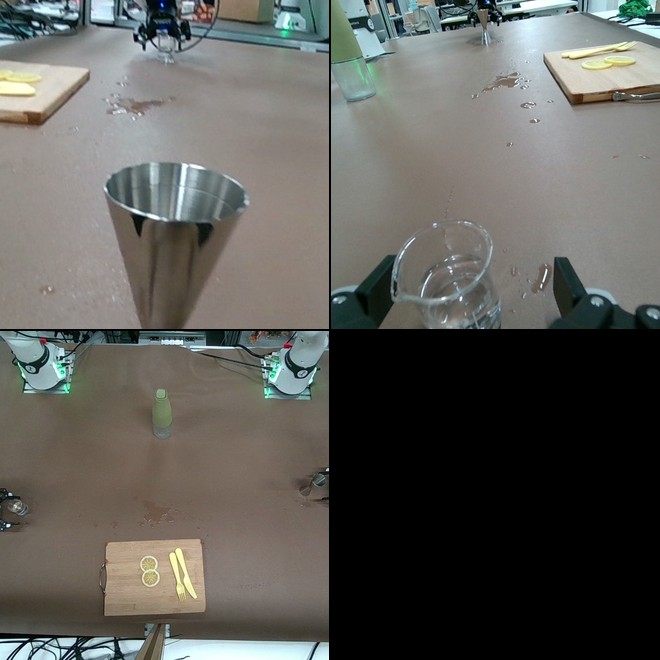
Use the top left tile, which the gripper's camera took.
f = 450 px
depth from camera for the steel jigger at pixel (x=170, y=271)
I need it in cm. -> It's about 13.9 centimetres away.
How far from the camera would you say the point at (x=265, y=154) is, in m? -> It's about 0.554 metres away.
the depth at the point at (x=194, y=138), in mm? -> About 587 millimetres from the camera.
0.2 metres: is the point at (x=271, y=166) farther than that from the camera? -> Yes.
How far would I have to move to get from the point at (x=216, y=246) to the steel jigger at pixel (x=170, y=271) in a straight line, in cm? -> Looks like 1.6 centimetres.
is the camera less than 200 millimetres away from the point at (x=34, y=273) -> No.
